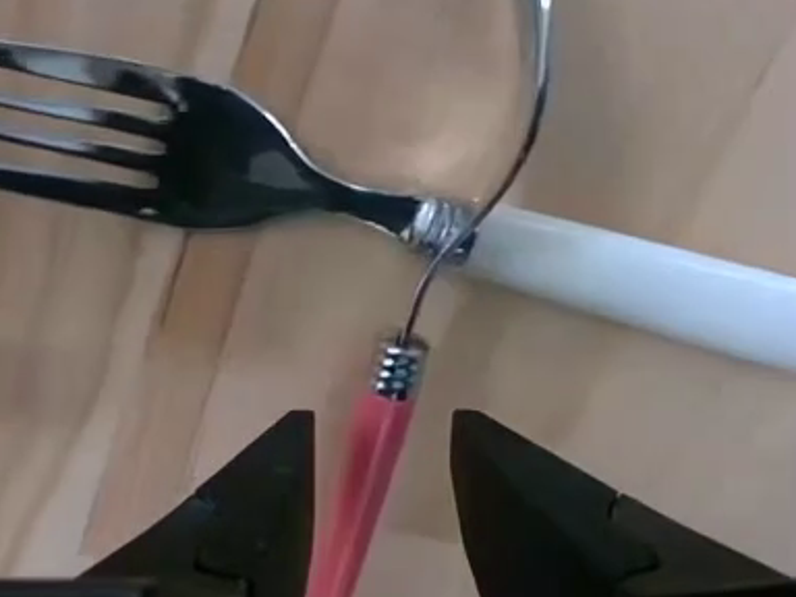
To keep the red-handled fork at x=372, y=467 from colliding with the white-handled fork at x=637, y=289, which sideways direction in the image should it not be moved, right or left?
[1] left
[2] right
2
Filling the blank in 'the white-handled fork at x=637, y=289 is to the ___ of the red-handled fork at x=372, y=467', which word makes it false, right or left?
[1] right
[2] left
2
